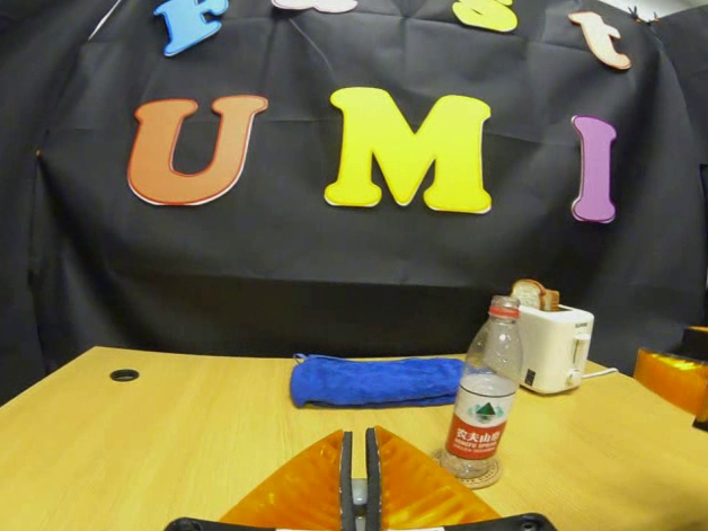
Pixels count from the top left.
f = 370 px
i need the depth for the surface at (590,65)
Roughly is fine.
About 74 cm

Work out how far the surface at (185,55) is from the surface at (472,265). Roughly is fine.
About 89 cm

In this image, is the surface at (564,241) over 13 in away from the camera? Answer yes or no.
Yes

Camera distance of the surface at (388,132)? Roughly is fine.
About 71 cm

